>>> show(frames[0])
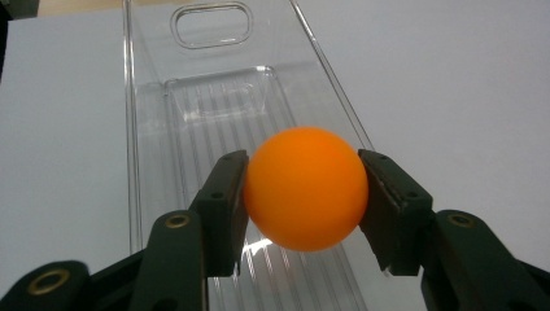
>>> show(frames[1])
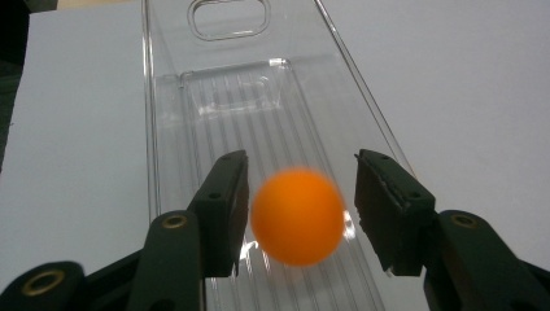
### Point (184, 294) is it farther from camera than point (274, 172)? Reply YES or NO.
NO

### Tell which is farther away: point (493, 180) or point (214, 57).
point (214, 57)

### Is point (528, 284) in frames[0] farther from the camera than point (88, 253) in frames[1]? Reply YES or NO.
NO

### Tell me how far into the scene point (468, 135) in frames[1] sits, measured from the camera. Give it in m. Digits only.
0.211

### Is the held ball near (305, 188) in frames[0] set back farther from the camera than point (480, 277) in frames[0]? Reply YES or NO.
YES

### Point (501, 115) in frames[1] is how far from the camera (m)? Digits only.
0.222

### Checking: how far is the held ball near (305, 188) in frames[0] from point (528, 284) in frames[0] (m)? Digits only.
0.044

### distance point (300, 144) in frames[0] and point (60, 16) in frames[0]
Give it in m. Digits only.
0.312

